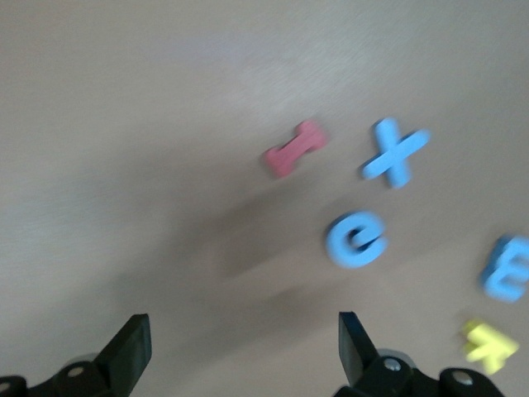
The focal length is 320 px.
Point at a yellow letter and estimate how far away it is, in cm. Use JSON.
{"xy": [487, 345], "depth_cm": 20.3}
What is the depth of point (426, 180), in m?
0.187
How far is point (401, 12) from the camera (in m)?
0.167
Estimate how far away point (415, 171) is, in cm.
18.6
